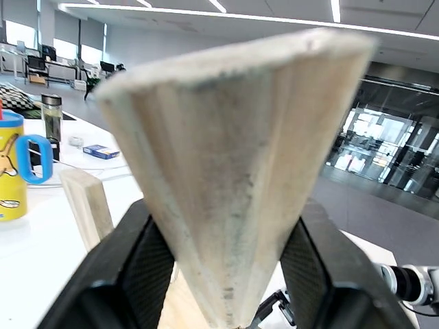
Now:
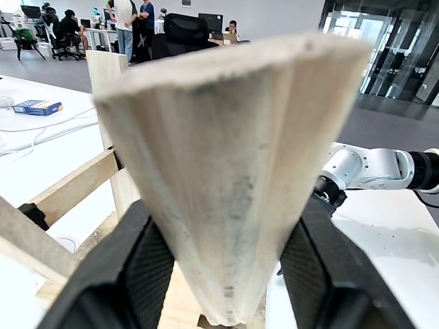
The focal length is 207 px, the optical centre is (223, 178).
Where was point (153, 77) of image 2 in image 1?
on the gripper
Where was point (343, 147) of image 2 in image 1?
hidden
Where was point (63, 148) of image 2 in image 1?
[114, 190]
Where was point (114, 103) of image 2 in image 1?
on the gripper
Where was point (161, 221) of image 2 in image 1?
on the gripper
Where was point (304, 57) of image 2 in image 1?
on the gripper
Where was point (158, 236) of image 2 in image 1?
on the gripper
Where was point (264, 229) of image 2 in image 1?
on the gripper
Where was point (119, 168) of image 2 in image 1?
hidden
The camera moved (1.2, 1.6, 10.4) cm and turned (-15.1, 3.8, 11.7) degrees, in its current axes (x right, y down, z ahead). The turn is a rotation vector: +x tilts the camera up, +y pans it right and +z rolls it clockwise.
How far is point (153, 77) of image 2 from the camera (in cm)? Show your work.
Same point in image 1: it moves with the camera, so can't triangulate
Estimated depth ≈ 4.0 cm
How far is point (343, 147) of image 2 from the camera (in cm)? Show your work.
Same point in image 1: hidden, so can't triangulate
Estimated depth ≈ 32.2 cm
